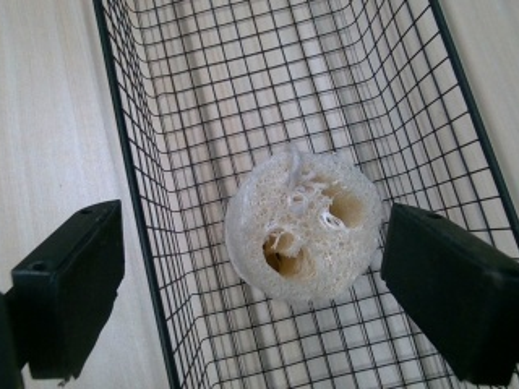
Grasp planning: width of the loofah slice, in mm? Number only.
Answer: 61
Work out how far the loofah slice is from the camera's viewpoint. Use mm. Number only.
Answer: 138
